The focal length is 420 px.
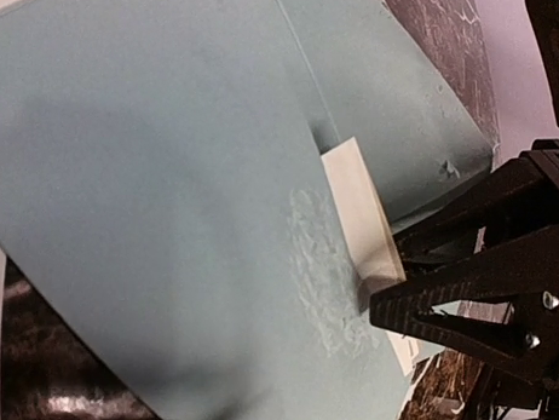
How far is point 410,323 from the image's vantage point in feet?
0.456

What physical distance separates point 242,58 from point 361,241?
0.077 meters

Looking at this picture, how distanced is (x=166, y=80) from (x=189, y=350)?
64 millimetres

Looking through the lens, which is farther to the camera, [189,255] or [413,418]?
[413,418]

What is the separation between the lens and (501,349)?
0.134 m

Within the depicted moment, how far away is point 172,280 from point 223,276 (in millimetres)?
15

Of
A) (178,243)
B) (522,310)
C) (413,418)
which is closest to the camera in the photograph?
(178,243)

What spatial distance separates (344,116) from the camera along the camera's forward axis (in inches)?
5.83

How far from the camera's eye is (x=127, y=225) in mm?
82

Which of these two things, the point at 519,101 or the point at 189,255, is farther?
the point at 519,101

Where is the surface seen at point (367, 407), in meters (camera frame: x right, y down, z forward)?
(0.040, 0.086, 0.166)

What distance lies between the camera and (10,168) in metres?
0.063

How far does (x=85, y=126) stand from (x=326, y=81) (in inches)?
3.54

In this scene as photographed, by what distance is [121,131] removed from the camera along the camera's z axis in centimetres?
8.2

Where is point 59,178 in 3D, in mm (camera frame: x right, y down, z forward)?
(-41, -6, 71)

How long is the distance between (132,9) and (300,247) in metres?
0.082

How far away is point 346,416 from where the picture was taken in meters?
0.152

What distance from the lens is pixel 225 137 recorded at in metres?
0.104

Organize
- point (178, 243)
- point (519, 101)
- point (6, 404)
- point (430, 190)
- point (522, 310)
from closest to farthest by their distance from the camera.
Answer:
point (6, 404), point (178, 243), point (522, 310), point (430, 190), point (519, 101)

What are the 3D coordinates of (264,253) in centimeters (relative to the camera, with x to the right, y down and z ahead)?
(-0.4, 1.2, 11.4)

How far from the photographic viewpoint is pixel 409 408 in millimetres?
215

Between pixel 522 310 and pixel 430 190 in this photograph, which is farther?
pixel 430 190

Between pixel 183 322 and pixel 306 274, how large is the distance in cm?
4.8
